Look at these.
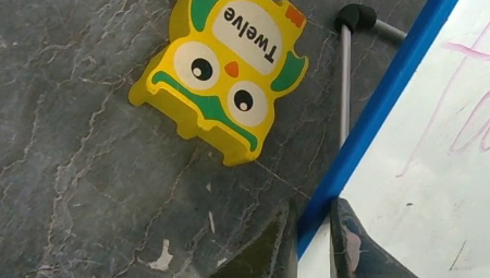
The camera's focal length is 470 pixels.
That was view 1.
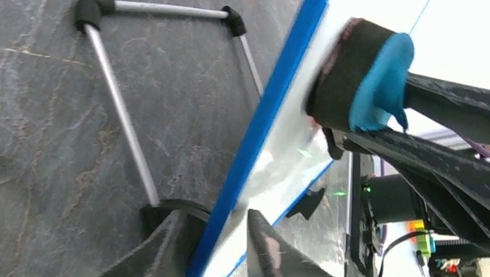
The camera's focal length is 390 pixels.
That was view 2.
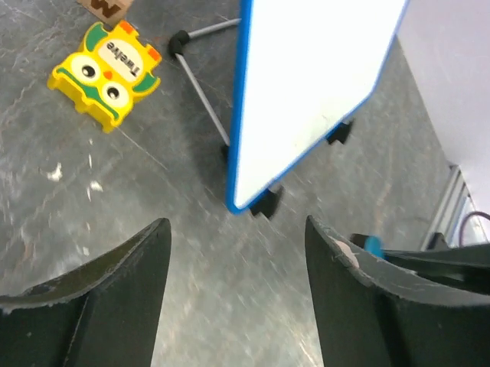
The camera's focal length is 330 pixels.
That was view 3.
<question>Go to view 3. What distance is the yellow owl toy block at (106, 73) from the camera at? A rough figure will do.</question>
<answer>8 inches or so.</answer>
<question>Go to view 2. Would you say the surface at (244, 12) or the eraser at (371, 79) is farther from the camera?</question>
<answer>That's the surface at (244, 12).</answer>
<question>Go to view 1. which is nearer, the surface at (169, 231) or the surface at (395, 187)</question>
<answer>The surface at (395, 187), it seems.</answer>
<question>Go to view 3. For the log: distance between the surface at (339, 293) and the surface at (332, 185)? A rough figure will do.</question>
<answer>approx 12 inches</answer>
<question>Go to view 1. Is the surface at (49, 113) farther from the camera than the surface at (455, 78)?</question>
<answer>Yes.</answer>
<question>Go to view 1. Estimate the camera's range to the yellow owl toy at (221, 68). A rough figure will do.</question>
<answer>It's about 7 inches away.</answer>
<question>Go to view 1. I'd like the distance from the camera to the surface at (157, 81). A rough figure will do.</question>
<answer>Roughly 6 inches.</answer>
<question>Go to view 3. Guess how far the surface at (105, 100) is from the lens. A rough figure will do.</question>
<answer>Looks like 8 inches.</answer>
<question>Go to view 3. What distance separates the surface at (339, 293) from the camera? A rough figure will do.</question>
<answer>It's about 4 inches away.</answer>
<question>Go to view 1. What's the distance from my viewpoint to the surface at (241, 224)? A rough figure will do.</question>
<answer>Looks like 7 inches.</answer>
